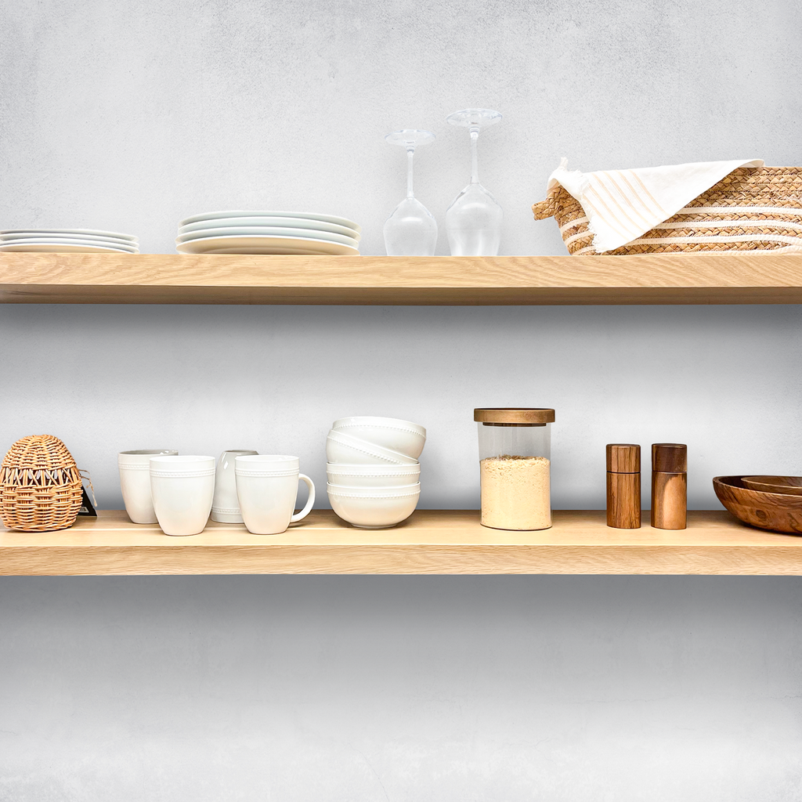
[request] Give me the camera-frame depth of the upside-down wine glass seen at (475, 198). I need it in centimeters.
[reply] The upside-down wine glass seen at (475, 198) has a depth from the camera of 141 cm.
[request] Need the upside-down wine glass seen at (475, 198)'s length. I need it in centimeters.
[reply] In the real world, the longest dimension of the upside-down wine glass seen at (475, 198) is about 22 cm.
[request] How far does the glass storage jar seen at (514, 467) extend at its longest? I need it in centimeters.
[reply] From one end to the other, the glass storage jar seen at (514, 467) is roughly 18 cm.
